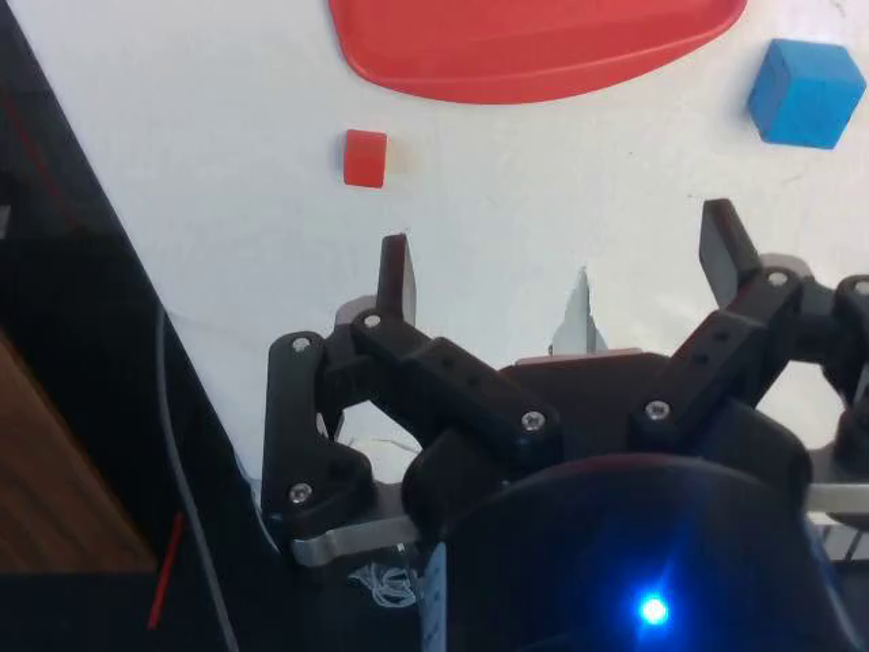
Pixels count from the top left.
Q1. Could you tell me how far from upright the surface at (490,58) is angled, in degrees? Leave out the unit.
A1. 32

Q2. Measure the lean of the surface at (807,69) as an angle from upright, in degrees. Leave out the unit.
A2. 0

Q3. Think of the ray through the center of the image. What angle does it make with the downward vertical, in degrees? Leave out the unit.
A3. 47

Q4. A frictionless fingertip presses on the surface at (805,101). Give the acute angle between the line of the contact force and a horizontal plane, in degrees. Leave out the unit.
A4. 86

